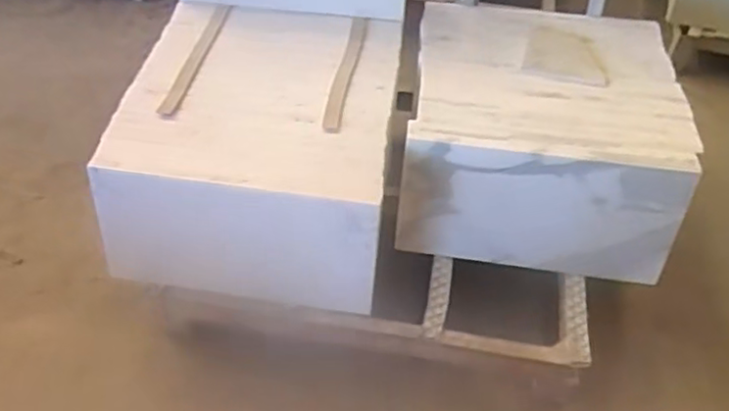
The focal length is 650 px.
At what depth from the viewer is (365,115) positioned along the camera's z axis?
1507mm

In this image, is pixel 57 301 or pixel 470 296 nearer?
pixel 470 296

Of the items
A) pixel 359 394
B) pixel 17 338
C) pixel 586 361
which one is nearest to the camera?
pixel 586 361

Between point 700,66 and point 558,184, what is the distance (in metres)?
1.293

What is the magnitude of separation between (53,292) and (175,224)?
2.033 feet

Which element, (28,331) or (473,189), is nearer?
(473,189)

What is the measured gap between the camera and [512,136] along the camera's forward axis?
143.9 cm

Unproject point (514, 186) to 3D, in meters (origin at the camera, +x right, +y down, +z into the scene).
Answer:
(0.332, -0.041, 1.443)

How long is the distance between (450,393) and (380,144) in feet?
1.993

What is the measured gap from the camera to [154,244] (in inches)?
58.16

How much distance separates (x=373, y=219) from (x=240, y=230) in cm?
30.3

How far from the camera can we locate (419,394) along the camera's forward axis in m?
1.555

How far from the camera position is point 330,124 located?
145.7cm

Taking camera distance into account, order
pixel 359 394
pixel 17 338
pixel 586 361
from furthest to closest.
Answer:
pixel 17 338, pixel 359 394, pixel 586 361

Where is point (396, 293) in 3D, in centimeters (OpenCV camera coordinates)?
(7.5, 20.9, 153.9)

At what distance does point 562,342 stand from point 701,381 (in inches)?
17.03

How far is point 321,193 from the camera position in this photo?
1.315m

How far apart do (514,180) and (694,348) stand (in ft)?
2.272

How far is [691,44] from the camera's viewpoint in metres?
2.325

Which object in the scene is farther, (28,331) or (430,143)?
(28,331)

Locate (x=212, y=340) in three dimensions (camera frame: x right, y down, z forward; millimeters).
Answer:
(-375, 333, 1582)

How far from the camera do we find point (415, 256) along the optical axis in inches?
62.72

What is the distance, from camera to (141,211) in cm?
143.1
